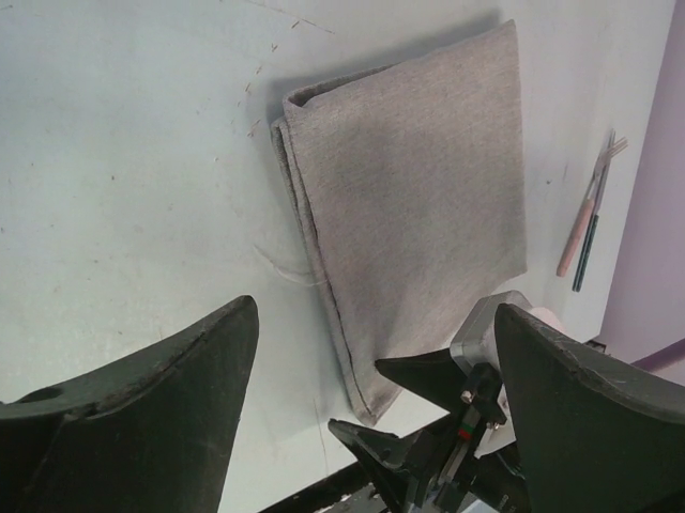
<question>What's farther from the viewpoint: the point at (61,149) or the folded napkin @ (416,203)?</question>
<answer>folded napkin @ (416,203)</answer>
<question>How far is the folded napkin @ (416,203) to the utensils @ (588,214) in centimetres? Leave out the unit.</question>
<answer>37.9</answer>
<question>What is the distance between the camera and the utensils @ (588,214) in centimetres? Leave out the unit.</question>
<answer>60.5</answer>
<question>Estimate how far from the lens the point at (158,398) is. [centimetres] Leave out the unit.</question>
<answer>8.6</answer>
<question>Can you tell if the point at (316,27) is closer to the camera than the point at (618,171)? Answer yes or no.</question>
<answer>yes</answer>
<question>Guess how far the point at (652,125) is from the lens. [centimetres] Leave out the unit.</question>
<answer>76.4</answer>
